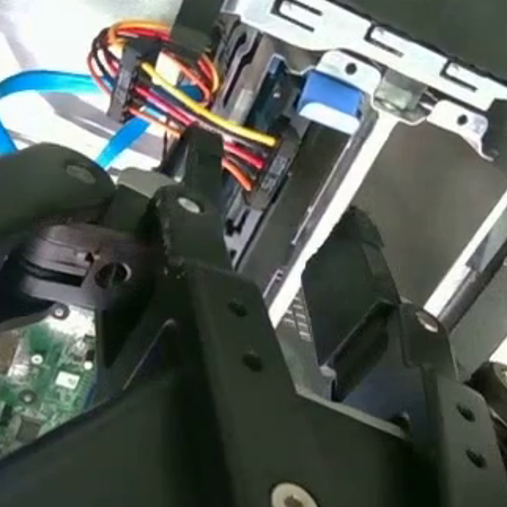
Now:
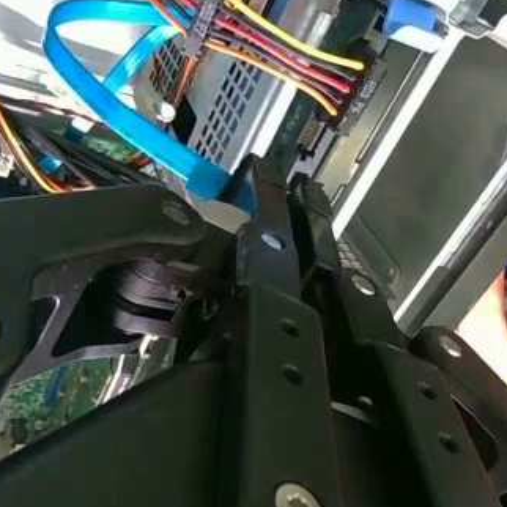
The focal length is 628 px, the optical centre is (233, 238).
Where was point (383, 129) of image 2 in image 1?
[317, 214]
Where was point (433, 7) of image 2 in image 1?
[354, 87]
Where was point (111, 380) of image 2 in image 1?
hidden
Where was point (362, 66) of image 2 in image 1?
[274, 142]
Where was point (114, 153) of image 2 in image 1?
hidden
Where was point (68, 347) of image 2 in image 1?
on the gripper
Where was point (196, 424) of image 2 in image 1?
on the gripper
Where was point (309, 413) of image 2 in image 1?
on the gripper
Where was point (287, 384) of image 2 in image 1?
on the gripper
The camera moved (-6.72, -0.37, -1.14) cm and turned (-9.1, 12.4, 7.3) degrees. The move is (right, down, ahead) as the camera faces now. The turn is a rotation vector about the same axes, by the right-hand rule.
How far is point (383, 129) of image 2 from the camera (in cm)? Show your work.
In image 1: (317, 214)
Lens distortion: small
With the camera's turn undone = (317, 214) rotated by (9.1, -12.4, -7.3) degrees = (171, 111)
Disparity in x = 171 - 383 = -212 px
Pixels from centre = 171 - 233 = -62 px
Depth = (focal length * move right - pixels from centre * move ahead) / disparity = (628 * (-6.72) - (-62) * (-1.14)) / (-212) = (-4220.16 - 70.68) / (-212) = -4290.84 / (-212) = 20.2 cm
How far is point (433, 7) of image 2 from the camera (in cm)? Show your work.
In image 1: (354, 87)
Lens distortion: small
With the camera's turn undone = (354, 87) rotated by (9.1, -12.4, -7.3) degrees = (192, -27)
Disparity in x = 192 - 433 = -241 px
Pixels from centre = 192 - 233 = -41 px
Depth = (focal length * move right - pixels from centre * move ahead) / disparity = (628 * (-6.72) - (-41) * (-1.14)) / (-241) = (-4220.16 - 46.74) / (-241) = -4266.9 / (-241) = 17.7 cm
